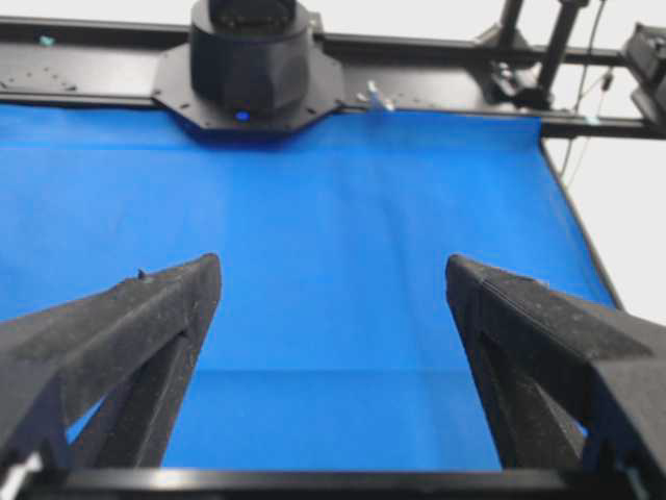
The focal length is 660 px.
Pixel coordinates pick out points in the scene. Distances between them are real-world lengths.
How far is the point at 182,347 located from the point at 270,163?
1.717ft

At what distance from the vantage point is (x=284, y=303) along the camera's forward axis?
1.726ft

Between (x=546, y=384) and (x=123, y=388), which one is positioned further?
(x=123, y=388)

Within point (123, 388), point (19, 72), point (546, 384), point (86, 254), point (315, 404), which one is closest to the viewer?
point (546, 384)

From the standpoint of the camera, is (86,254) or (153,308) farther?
(86,254)

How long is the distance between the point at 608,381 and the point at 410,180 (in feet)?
1.885

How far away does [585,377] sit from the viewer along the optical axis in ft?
0.297

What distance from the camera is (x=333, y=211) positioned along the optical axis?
2.007 feet

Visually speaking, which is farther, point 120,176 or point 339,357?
point 120,176

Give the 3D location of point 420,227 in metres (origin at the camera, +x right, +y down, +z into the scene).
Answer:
(0.090, -0.016, 0.606)

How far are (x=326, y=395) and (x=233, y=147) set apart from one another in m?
0.301

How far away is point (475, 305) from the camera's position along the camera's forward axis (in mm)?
140

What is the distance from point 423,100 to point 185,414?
477mm

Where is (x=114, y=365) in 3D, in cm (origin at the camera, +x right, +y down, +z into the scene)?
(-3.3, 1.9, 10.6)

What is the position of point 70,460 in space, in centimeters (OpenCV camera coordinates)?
(-3.6, 3.1, 9.4)

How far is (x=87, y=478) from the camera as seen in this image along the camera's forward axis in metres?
0.097

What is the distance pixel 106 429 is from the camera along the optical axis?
12.8cm

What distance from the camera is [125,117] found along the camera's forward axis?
685 mm

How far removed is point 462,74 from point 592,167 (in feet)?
0.690

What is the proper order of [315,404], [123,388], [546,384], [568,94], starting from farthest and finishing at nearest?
[568,94] → [315,404] → [123,388] → [546,384]

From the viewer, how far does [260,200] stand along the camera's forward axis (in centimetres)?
61.4

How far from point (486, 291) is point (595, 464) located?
4.8 cm

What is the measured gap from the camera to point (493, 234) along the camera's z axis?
607 millimetres
